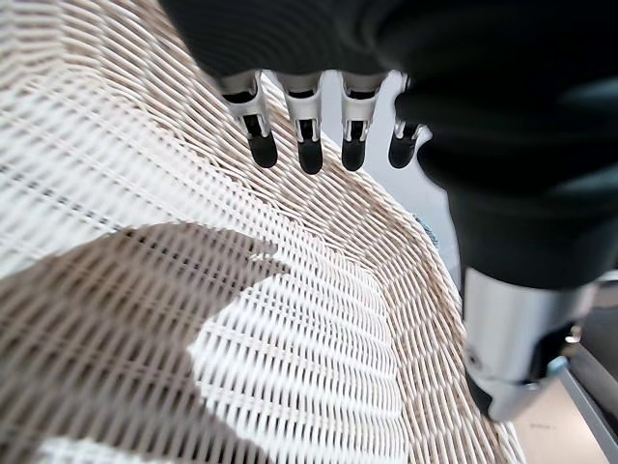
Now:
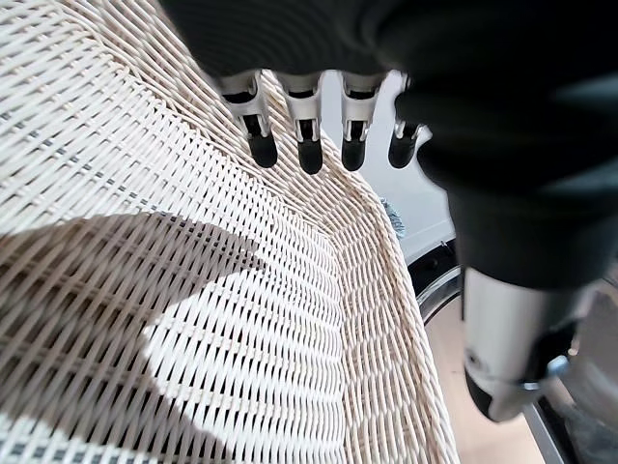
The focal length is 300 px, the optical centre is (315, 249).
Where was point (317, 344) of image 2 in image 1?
[369, 360]
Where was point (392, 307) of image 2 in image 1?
[441, 320]
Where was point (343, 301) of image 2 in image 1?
[390, 317]
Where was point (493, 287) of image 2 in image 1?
on the gripper
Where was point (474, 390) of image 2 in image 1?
on the gripper
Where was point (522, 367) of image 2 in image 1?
on the gripper
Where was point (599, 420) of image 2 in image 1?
out of view
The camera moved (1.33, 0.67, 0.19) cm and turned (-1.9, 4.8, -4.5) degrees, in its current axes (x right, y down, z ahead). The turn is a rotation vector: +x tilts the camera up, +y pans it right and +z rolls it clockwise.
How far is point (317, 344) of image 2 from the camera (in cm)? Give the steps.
Match in image 1: (369, 360)
Lens distortion: small
With the camera's turn undone = (369, 360) rotated by (1.9, -4.8, 4.5) degrees = (335, 351)
Parallax in x = 335 - 317 = 18 px
Pixels from centre = 335 - 315 = 20 px
Depth = (focal length × move right - pixels from centre × move ahead) / parallax = (300 × 1.33 - 20 × 0.19) / 18 = (399 - 3.8) / 18 = 395.2 / 18 = 22.0 cm
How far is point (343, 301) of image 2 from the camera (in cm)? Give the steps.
Match in image 1: (390, 317)
Lens distortion: small
With the camera's turn undone = (390, 317) rotated by (1.9, -4.8, 4.5) degrees = (358, 310)
Parallax in x = 358 - 343 = 15 px
Pixels from centre = 358 - 315 = 43 px
Depth = (focal length × move right - pixels from centre × move ahead) / parallax = (300 × 1.33 - 43 × 0.19) / 15 = (399 - 8.17) / 15 = 390.83 / 15 = 26.1 cm
